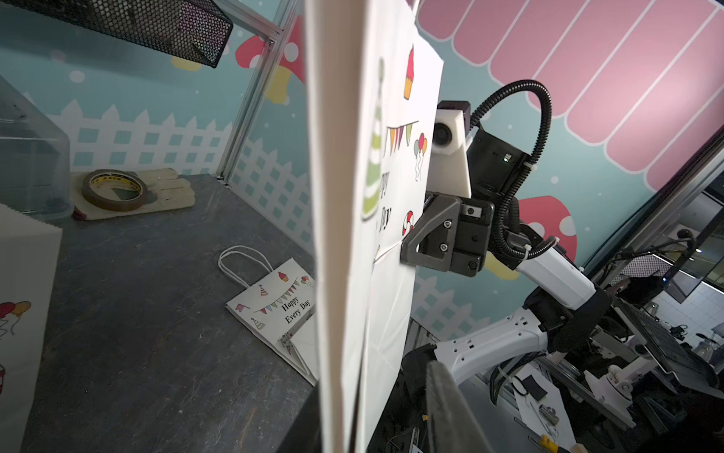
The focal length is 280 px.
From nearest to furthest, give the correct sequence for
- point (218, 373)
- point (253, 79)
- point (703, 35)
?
point (218, 373)
point (703, 35)
point (253, 79)

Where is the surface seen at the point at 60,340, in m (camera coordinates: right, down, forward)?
(-0.384, 0.137, 0.394)

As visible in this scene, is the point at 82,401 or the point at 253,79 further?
the point at 253,79

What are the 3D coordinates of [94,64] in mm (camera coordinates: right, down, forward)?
(-471, -269, 532)

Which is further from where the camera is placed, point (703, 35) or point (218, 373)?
point (703, 35)

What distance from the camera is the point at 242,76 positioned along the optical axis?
0.807m

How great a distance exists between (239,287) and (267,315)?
89 millimetres

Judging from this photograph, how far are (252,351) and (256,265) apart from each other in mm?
218

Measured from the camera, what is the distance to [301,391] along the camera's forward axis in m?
0.506

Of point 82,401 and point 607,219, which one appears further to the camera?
point 607,219

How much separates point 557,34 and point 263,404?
34.71 inches

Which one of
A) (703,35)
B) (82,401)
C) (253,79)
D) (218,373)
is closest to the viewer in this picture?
(82,401)

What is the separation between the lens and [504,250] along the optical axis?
33.7 cm

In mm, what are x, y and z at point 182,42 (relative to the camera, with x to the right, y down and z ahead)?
(-276, -266, 454)

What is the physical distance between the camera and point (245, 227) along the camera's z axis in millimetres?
782

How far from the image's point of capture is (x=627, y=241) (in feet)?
1.982

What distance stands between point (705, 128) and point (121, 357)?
43.51 inches

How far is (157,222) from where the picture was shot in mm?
636

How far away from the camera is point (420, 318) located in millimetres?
843

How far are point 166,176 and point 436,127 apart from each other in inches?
29.76

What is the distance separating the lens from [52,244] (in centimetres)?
20.5

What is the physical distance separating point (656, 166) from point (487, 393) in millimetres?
652

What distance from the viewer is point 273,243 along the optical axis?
0.795 meters
